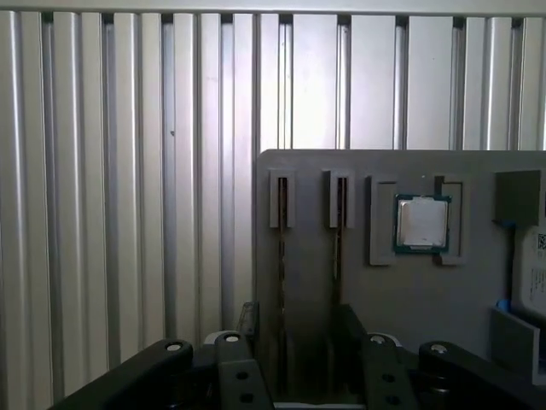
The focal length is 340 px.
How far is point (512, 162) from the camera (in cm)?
22.3
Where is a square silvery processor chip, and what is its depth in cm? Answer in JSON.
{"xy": [421, 231], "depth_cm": 21.3}
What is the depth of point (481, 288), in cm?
22.7
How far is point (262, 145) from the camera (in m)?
0.228
